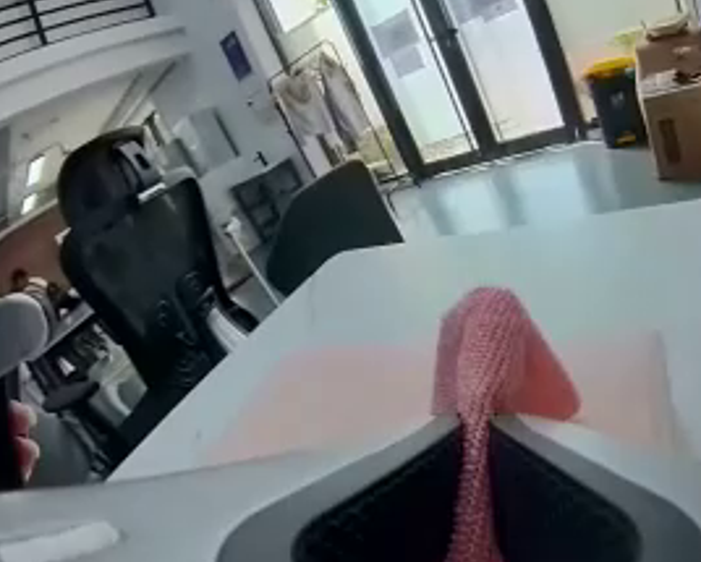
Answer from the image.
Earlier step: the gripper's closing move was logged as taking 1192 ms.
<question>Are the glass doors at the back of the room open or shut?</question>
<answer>The glass doors look shut.</answer>
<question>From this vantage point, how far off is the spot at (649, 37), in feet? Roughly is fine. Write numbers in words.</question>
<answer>Five feet</answer>
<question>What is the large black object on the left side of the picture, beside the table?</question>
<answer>It is an office chair with a headrest.</answer>
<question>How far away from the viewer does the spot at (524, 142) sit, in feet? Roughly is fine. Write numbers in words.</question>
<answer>Nine feet</answer>
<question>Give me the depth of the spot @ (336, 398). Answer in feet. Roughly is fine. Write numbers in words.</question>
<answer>One foot</answer>
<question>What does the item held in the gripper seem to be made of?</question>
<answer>It seems to be made of soft, textured fabric.</answer>
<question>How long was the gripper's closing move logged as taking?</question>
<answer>1192 ms</answer>
